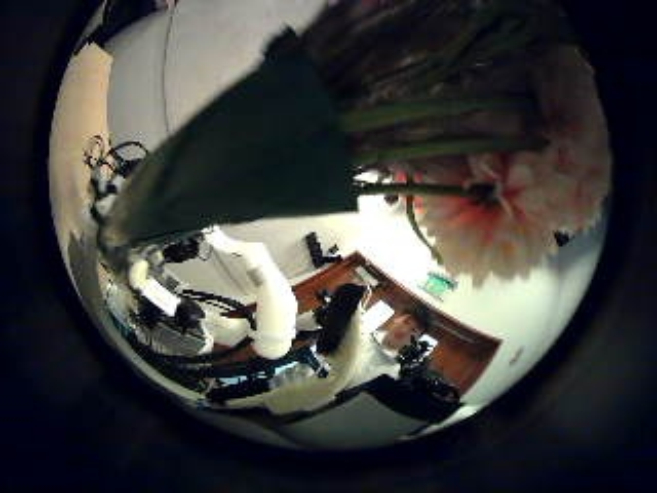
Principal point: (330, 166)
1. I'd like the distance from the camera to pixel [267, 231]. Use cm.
~115.3 cm
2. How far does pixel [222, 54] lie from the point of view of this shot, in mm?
~738 mm
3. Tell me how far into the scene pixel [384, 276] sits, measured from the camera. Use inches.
~47.2 in
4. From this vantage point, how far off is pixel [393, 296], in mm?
~1075 mm
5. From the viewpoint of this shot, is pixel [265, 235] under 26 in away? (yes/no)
no
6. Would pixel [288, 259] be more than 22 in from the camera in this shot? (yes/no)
yes
